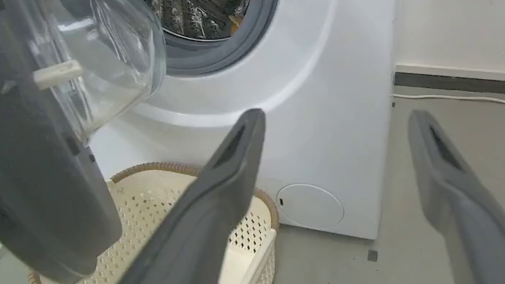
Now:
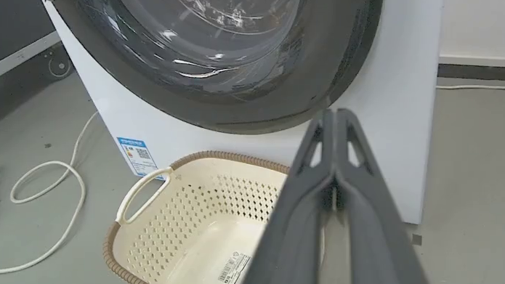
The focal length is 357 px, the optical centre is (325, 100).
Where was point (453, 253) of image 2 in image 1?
[409, 270]
